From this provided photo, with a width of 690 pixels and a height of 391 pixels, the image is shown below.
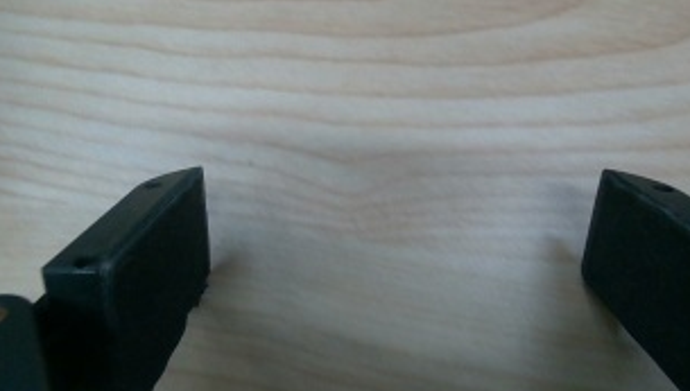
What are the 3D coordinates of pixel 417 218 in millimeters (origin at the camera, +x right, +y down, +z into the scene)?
(17, 5, 114)

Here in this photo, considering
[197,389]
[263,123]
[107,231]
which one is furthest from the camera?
[263,123]

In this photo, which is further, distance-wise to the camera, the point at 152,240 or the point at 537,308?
the point at 537,308

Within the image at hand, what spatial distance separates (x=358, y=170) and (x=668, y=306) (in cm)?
6.6

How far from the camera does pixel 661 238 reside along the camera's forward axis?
7.6cm

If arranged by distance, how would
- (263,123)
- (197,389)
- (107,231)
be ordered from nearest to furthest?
(107,231)
(197,389)
(263,123)

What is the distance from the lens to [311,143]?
119mm

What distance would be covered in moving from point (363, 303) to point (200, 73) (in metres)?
0.07

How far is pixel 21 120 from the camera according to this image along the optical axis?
123 millimetres

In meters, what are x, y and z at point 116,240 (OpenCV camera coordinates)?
(-0.030, 0.006, 0.065)

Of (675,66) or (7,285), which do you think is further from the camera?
(675,66)

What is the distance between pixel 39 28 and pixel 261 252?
3.69 inches

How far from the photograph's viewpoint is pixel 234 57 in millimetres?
130

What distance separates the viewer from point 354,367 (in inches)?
4.05

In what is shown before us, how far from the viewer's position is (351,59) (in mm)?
129

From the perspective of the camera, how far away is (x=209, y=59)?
130 millimetres

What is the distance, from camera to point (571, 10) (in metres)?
0.14

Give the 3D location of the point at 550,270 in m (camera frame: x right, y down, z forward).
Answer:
(0.046, 0.017, 0.111)

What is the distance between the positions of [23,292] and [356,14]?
10.6 cm

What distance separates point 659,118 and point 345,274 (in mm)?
90

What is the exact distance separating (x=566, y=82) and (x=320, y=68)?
0.214 ft

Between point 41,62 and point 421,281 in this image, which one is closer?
point 421,281

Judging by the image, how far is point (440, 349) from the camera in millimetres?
104
